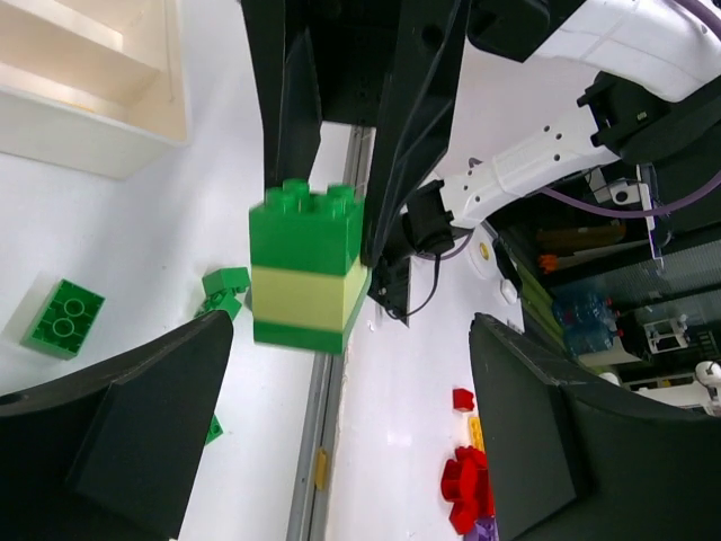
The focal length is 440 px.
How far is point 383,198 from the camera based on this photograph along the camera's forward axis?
15.8cm

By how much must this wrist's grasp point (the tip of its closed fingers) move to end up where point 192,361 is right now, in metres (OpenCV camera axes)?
(-0.038, 0.006, -0.035)

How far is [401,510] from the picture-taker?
0.539 meters

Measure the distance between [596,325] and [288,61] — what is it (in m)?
4.483

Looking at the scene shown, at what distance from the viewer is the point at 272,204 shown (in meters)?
0.138

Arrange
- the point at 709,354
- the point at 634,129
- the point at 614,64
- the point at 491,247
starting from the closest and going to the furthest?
the point at 614,64
the point at 634,129
the point at 491,247
the point at 709,354

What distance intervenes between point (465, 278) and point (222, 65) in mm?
586

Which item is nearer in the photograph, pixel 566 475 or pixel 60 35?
pixel 566 475

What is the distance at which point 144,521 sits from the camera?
9.2 cm

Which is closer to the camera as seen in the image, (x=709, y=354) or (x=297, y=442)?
(x=297, y=442)

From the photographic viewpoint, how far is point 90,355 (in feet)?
1.084

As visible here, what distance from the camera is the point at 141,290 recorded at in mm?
376

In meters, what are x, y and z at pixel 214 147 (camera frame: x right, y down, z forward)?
(-0.163, -0.142, 0.492)

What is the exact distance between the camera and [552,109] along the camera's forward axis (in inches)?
30.83

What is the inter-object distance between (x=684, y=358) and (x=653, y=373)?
0.297 meters

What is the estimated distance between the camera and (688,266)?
12.806ft

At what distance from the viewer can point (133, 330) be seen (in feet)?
1.185

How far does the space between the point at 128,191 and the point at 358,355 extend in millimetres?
319

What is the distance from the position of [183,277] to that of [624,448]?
0.405 meters

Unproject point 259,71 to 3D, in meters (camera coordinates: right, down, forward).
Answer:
(-0.036, -0.073, 0.158)

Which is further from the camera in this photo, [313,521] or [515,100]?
[515,100]

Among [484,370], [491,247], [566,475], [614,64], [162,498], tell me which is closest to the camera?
[566,475]

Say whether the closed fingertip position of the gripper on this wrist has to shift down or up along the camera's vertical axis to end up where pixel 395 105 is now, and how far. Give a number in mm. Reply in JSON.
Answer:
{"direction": "up", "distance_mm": 74}

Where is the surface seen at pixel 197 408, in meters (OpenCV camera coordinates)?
(-0.044, 0.037, 0.120)

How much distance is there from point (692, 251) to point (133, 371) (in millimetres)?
4795

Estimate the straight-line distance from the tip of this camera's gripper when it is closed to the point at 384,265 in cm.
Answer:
51.0

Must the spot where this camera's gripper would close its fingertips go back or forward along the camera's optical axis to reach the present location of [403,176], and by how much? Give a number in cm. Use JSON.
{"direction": "forward", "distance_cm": 4.0}
